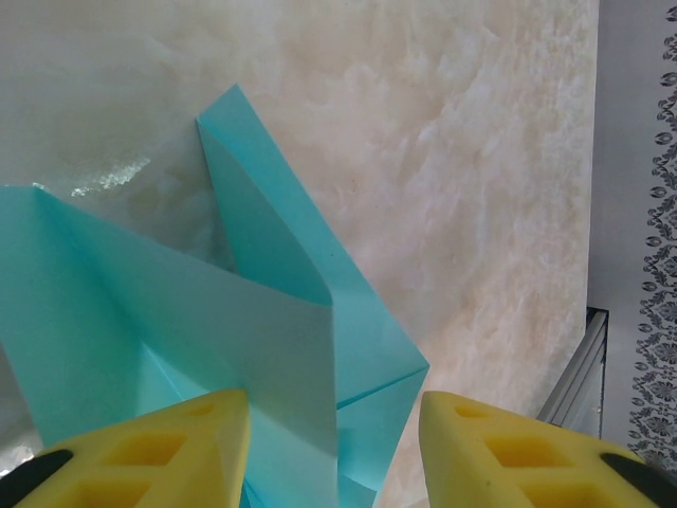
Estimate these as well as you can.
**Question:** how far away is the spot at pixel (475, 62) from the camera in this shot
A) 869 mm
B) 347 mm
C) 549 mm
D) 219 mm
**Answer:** D

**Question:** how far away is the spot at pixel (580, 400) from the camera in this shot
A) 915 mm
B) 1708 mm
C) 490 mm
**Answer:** C

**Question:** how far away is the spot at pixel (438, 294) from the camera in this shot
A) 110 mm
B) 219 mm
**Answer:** B

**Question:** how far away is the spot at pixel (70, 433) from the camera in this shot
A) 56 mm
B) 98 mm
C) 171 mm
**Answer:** B

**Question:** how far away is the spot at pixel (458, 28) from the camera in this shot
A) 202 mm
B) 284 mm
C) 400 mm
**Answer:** A

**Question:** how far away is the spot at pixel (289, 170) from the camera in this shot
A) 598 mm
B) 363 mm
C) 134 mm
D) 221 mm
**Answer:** C

